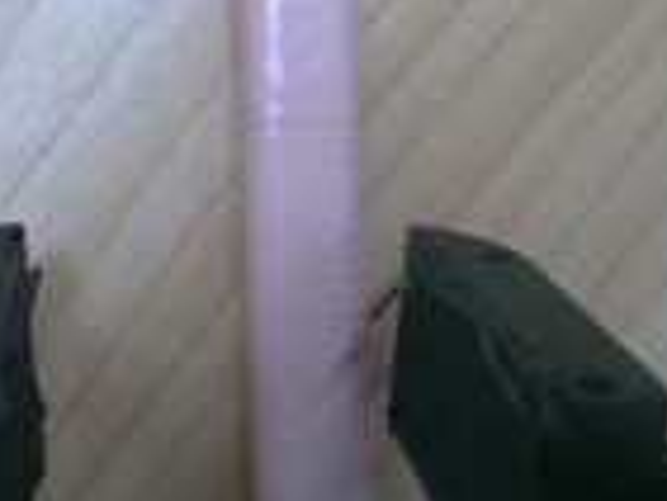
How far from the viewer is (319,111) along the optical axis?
0.121 m

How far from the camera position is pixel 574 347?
8.3 centimetres

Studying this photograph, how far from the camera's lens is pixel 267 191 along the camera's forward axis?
12.0 centimetres

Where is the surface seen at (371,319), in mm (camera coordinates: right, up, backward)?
(4, -8, -122)

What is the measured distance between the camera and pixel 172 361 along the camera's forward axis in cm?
11.7

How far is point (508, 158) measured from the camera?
4.95 inches

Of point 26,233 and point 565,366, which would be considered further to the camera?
point 26,233

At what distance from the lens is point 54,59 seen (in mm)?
116

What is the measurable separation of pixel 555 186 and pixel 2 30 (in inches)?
2.62

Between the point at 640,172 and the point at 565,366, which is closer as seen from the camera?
the point at 565,366

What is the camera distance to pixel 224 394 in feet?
0.388

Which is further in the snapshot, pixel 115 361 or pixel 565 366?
pixel 115 361

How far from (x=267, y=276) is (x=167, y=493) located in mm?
28

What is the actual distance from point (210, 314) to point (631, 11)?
6.0 centimetres

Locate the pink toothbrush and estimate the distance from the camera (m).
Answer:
[300, 304], 0.120 m

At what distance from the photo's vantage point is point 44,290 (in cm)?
11.5

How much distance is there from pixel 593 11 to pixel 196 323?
0.059m

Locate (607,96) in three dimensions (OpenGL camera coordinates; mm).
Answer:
(31, 18, -128)
